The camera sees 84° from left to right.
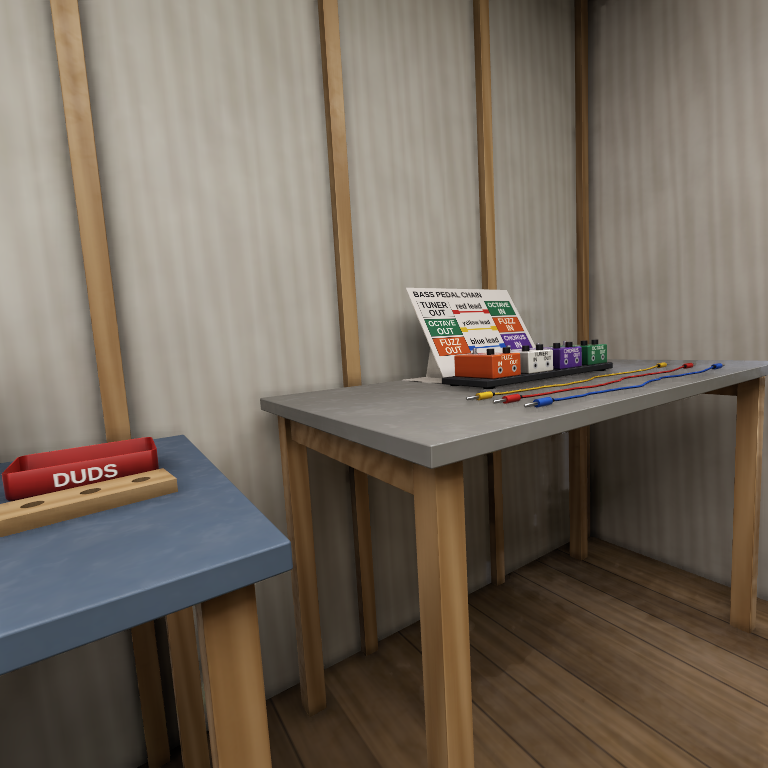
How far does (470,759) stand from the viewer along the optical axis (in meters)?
0.61

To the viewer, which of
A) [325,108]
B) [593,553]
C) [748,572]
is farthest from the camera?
[593,553]

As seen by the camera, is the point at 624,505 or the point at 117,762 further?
the point at 624,505

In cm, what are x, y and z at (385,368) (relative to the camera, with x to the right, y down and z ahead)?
(0.5, -4.7, 128.0)

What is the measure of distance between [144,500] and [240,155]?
2.777 ft

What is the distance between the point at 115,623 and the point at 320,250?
3.222 ft

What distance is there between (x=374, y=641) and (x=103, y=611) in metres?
1.15

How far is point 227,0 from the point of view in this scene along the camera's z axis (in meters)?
0.98

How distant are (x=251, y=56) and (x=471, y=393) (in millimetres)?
960

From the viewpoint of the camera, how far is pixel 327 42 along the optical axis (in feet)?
3.57

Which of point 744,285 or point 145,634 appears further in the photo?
point 744,285

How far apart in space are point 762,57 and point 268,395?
5.833 feet

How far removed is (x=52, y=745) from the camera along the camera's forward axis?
875mm

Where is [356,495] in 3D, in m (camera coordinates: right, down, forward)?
(-0.079, 0.321, 1.213)

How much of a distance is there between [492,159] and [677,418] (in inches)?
45.63

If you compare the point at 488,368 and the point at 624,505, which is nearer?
the point at 488,368

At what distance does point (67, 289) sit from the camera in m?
0.85

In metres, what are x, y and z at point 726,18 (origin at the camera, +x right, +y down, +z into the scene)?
(1.086, -1.159, 1.338)

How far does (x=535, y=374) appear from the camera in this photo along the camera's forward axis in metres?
1.02

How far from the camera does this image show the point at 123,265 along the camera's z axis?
2.939 ft

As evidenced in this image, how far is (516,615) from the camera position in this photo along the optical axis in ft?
4.62

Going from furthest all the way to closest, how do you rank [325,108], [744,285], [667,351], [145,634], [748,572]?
[667,351], [744,285], [748,572], [325,108], [145,634]

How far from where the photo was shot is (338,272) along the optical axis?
115.6cm
